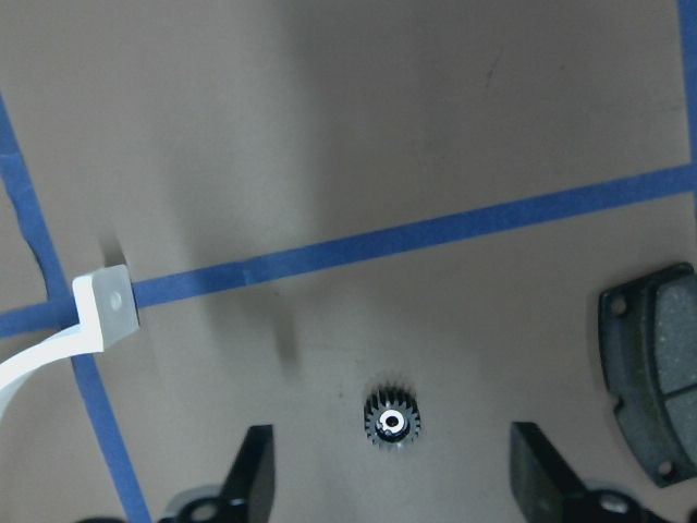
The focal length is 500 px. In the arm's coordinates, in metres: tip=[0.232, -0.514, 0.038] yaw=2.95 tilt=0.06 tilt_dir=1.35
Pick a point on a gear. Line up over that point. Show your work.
Gear: pixel (390, 413)
Spot straight below the gripper: (384, 397)
Gap right in the picture ≈ 0.002 m
Gap up in the picture ≈ -0.006 m
Picture right, in the arm's axes = (cos(yaw), sin(yaw)) = (cos(2.95), sin(2.95)) = (-0.982, 0.190)
Picture up, in the arm's axes = (-sin(yaw), cos(yaw)) = (-0.190, -0.982)
Move = gap right × picture right + gap up × picture up = 0.002 × (-0.982, 0.190) + (-0.006) × (-0.190, -0.982) = (-0.001, 0.006) m
Goal = tip + move = (0.232, -0.514) + (-0.001, 0.006) = (0.231, -0.508) m
Distance to move = √((-0.001)² + 0.006²) = 0.006 m
Lined up before the move (within 0.02 m)? 0.006 < 0.02, so yes
